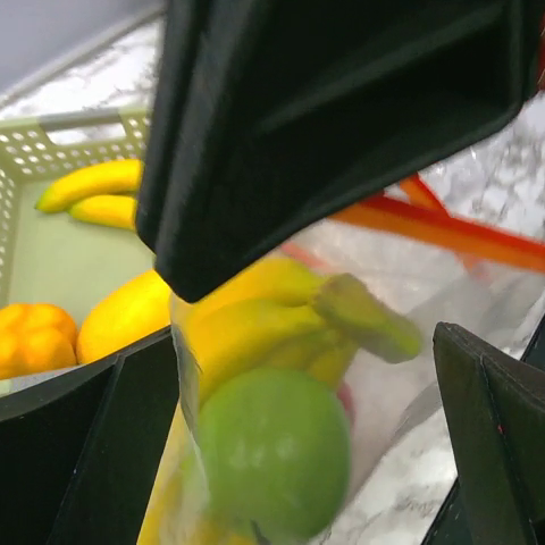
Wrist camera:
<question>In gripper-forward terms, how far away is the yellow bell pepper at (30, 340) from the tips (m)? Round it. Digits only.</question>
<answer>0.10</answer>
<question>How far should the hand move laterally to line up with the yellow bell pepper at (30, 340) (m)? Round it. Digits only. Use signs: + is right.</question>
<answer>-0.23</answer>
